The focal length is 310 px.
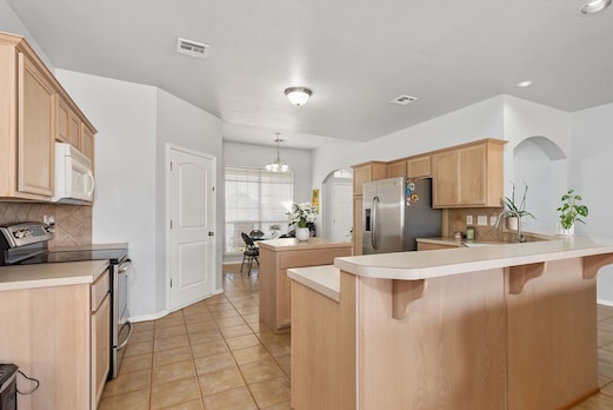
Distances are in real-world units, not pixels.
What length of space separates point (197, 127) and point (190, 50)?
1.65 metres

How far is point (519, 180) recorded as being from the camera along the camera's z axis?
4.43m

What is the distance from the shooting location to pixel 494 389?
1.50 metres

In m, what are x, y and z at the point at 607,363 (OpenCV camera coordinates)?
(2.49, 1.31, 2.37)

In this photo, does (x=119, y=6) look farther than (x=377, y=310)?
Yes

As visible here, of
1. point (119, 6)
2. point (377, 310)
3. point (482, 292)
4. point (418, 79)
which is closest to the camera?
point (377, 310)

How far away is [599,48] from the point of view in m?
2.59

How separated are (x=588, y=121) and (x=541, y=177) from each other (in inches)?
35.9

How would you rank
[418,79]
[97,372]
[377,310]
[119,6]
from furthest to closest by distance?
[418,79] → [119,6] → [97,372] → [377,310]

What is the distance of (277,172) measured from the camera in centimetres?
775

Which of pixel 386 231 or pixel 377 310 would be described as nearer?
pixel 377 310

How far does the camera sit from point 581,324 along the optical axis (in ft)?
6.20

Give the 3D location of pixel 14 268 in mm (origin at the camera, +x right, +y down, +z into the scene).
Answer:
(-1834, 400, 2017)

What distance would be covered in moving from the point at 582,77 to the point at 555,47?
95 centimetres

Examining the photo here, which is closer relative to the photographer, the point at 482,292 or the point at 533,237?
the point at 482,292

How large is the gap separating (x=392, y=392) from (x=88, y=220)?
3.47 m

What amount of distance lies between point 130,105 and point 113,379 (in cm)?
278

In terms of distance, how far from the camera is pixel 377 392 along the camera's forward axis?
3.90ft

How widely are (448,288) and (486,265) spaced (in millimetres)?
227

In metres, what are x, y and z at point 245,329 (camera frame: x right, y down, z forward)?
(-0.64, 1.33, 3.27)

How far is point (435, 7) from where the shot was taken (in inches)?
83.6

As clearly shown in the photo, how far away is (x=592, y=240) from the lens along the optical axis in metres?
1.90

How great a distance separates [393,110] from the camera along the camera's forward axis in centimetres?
427
